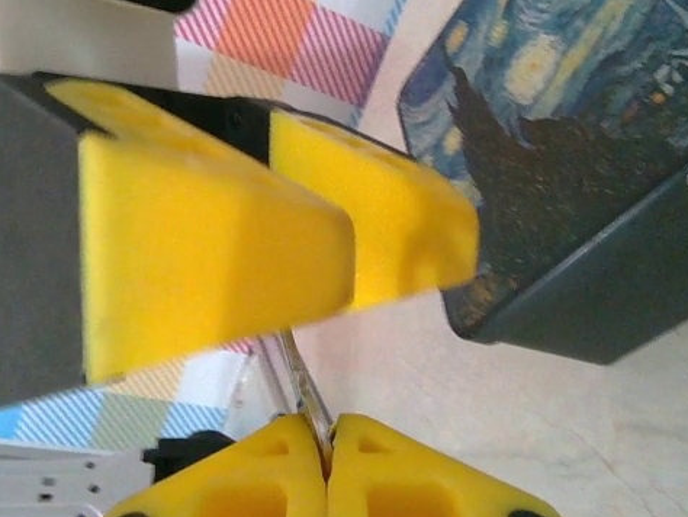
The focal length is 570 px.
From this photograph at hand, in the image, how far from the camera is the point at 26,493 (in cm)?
36.4

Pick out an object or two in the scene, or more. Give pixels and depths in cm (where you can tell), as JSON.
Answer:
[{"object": "starry-lidded box", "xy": [585, 74], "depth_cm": 21.4}, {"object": "key", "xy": [305, 392]}]

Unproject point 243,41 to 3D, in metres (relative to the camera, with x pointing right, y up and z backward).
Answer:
(-0.109, 0.234, -0.600)

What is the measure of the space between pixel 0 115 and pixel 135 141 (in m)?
0.03

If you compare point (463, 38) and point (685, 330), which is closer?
point (685, 330)

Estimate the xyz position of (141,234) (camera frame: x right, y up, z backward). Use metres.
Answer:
(-0.026, 0.003, -0.073)

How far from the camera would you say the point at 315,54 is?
63.0cm

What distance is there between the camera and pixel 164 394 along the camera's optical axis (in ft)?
2.41

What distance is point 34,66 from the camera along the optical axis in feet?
0.42

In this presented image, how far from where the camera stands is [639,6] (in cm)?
19.9

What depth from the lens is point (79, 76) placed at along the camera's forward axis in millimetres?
134

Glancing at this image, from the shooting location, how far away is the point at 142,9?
133 mm

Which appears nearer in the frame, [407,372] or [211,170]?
[211,170]

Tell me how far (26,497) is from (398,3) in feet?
1.93

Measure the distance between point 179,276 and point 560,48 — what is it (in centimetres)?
20.9

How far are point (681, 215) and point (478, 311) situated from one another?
0.08 metres

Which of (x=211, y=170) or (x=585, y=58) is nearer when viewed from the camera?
(x=211, y=170)

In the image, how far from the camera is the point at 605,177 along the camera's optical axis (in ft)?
0.64
